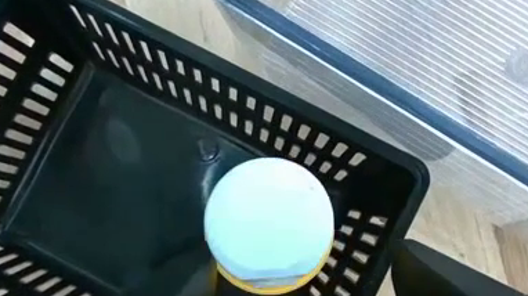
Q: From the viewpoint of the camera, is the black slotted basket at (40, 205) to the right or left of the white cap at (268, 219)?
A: left
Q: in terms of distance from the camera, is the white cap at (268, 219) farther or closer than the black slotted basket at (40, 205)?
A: closer
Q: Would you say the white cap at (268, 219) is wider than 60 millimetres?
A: no
